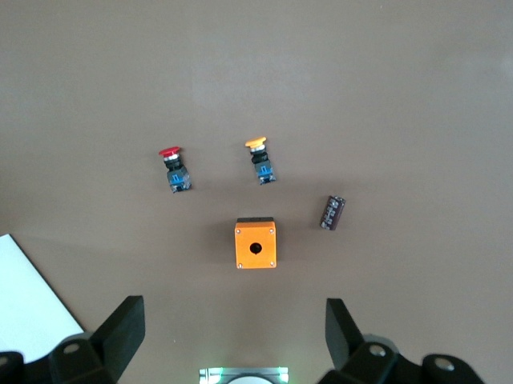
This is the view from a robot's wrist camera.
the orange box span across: 7.3 centimeters
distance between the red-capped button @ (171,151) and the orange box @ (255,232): 20.4 centimeters
